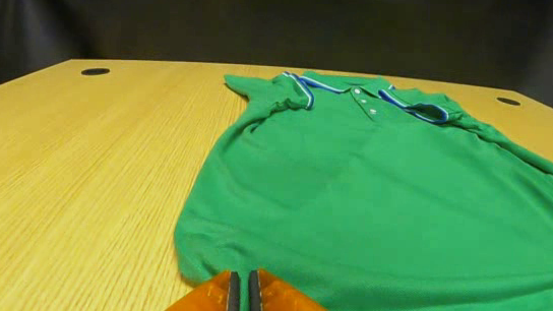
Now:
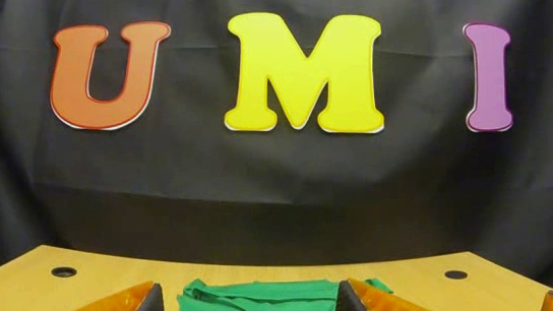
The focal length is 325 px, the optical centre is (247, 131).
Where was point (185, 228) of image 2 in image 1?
[230, 24]
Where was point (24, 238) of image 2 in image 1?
[52, 54]
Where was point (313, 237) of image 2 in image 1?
[364, 41]
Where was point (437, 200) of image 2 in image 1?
[486, 29]
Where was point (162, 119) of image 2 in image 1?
out of view
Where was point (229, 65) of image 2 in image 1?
out of view
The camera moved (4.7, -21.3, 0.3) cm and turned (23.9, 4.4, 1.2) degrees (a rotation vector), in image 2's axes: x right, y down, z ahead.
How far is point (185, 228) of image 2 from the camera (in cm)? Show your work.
In image 1: (230, 24)
Lens distortion: too large to triangulate
Estimated depth ~ 68.6 cm
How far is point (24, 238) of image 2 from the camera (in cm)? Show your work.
In image 1: (52, 54)
Lens distortion: too large to triangulate
Estimated depth ~ 67.4 cm
